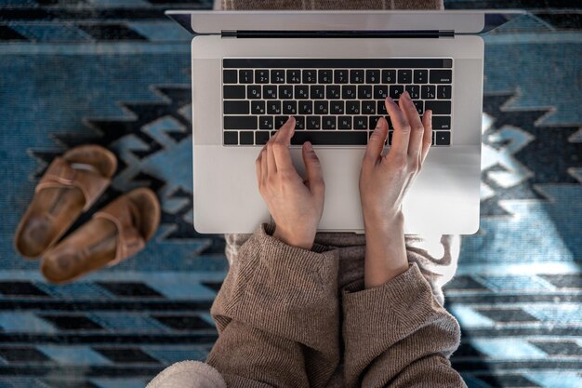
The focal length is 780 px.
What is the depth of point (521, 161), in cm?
126.1
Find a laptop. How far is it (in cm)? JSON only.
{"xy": [334, 108], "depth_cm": 96.8}
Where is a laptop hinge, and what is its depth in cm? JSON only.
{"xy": [336, 33], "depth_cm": 95.4}
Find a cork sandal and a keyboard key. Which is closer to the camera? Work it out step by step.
Cork sandal: at (105, 237), depth ≈ 125.3 cm
Keyboard key: at (330, 138), depth ≈ 97.2 cm
Depths: 97.2 < 125.3
Closer: keyboard key
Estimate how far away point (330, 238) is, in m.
1.015
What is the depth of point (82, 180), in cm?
124.4
